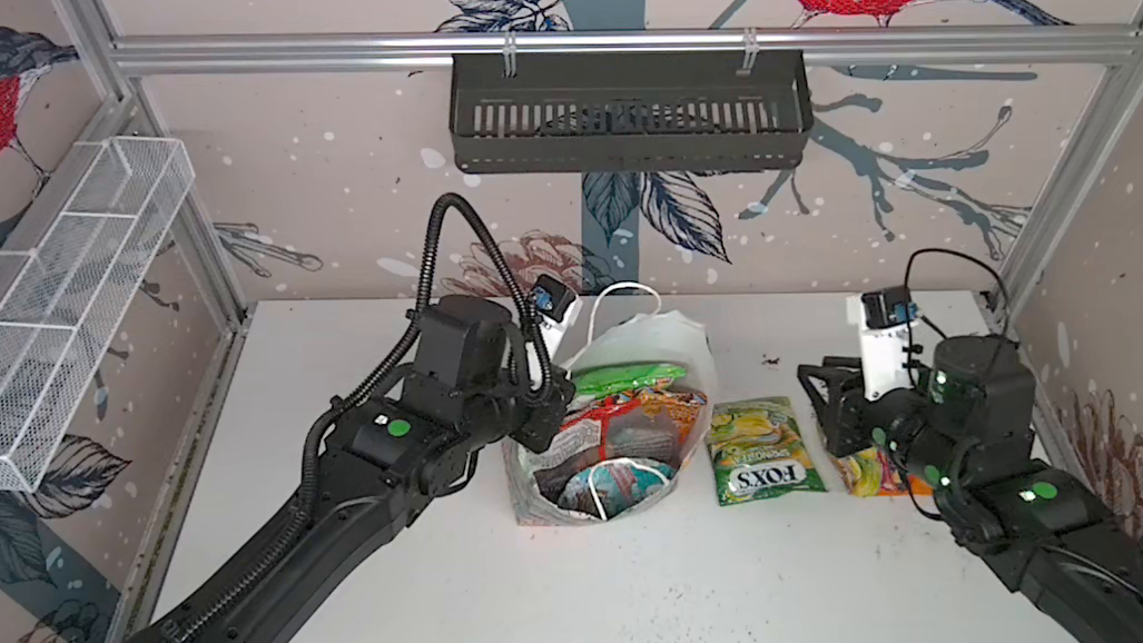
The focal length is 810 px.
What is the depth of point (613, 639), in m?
0.904
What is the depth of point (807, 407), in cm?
110.9
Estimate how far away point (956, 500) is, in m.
0.587
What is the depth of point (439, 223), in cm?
58.9
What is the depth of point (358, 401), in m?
0.604
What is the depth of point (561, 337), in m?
0.702
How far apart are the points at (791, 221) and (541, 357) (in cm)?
65.1
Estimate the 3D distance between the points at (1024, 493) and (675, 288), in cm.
74.3
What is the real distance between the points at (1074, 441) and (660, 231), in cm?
64.1
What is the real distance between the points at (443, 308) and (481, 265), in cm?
64.4
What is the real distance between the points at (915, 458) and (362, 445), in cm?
42.7
